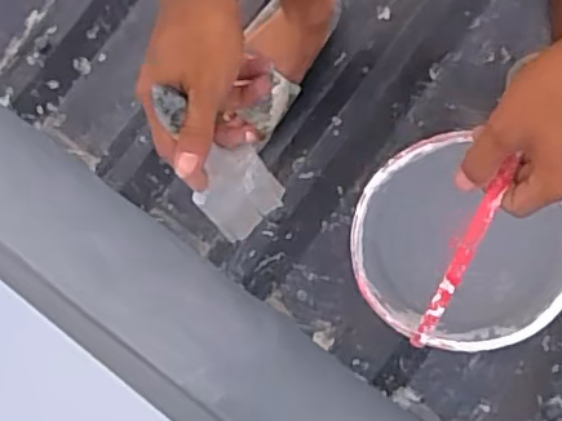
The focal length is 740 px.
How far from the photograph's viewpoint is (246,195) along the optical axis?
60.8 cm

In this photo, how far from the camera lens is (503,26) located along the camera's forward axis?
1.009m

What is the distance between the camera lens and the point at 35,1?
3.696ft

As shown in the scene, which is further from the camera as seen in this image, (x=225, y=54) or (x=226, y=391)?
(x=226, y=391)

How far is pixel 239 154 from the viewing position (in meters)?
0.579

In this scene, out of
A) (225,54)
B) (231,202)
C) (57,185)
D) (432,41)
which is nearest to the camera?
(225,54)

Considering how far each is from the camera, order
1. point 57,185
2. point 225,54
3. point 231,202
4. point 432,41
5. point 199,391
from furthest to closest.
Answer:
point 57,185, point 199,391, point 432,41, point 231,202, point 225,54

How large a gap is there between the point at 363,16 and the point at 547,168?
2.141 ft

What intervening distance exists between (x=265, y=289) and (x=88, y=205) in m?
0.458

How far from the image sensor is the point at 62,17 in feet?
3.643

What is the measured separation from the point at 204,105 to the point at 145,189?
569 mm

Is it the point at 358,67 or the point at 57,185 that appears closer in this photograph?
the point at 358,67

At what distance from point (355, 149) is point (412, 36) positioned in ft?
0.568

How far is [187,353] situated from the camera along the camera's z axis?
1.214 meters

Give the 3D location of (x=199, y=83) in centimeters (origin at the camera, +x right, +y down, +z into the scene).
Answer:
(-5.3, -8.3, 48.6)

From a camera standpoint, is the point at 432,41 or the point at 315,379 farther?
the point at 315,379

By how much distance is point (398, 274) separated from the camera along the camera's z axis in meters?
0.850

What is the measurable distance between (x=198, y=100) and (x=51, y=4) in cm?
73.3

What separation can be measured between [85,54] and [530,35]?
24.78 inches

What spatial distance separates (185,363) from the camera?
3.949 feet

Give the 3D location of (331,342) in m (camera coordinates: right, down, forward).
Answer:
(0.067, 0.175, 0.983)

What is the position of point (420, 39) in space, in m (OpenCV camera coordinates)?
(0.190, -0.234, 1.010)

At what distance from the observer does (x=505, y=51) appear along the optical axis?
1.003 metres
